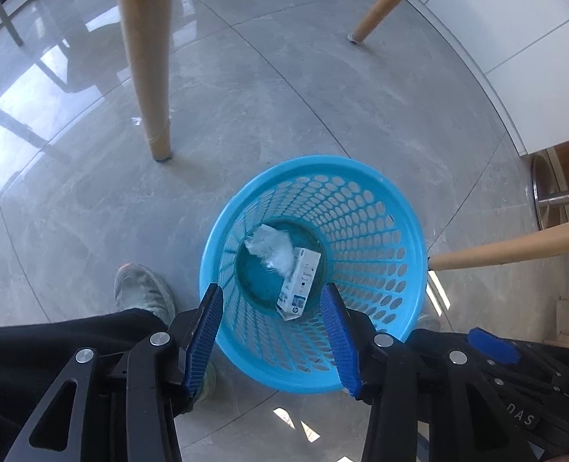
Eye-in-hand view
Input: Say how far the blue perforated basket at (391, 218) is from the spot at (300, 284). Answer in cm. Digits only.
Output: 19.6
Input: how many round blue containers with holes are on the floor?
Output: there's just one.
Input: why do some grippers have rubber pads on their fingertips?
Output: rubber adds friction, so things are less likely to slip out of the grip.
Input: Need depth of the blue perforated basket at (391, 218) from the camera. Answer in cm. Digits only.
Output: 32.4
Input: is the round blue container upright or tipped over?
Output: upright
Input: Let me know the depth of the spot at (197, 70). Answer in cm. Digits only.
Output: 50.4
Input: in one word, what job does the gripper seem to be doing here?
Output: tidying
